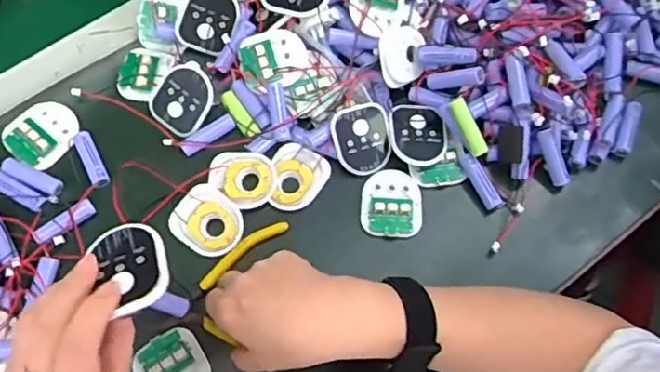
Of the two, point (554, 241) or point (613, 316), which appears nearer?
point (613, 316)

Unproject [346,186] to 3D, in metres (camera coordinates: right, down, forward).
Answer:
(0.014, 0.000, 0.512)

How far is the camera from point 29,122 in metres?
0.510

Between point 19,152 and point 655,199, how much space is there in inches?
20.87

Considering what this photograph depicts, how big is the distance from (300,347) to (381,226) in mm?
144

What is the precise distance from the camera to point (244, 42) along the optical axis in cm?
52.1

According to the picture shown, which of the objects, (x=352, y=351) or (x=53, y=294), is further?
(x=352, y=351)

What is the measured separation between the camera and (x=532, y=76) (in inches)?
19.54

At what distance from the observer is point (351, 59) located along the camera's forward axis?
20.72 inches

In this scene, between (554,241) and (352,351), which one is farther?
(554,241)

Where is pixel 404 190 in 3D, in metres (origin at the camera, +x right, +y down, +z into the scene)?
(0.063, 0.003, 0.507)

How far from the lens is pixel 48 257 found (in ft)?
1.538

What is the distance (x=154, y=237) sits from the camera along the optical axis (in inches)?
13.45

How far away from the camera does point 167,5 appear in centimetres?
53.7

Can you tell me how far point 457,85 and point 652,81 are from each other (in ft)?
0.592

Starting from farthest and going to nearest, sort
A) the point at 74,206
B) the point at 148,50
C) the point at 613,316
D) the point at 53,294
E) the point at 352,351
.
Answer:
1. the point at 148,50
2. the point at 74,206
3. the point at 613,316
4. the point at 352,351
5. the point at 53,294

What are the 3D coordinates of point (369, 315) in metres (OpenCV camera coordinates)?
(0.025, 0.082, 0.385)

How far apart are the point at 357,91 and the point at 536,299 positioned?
0.737 feet

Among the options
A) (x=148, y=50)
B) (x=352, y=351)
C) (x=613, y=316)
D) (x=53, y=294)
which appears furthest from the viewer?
(x=148, y=50)

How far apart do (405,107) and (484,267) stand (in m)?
0.150

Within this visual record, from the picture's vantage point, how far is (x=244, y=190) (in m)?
0.501

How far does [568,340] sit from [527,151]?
15.7 cm

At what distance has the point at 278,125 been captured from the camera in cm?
51.0
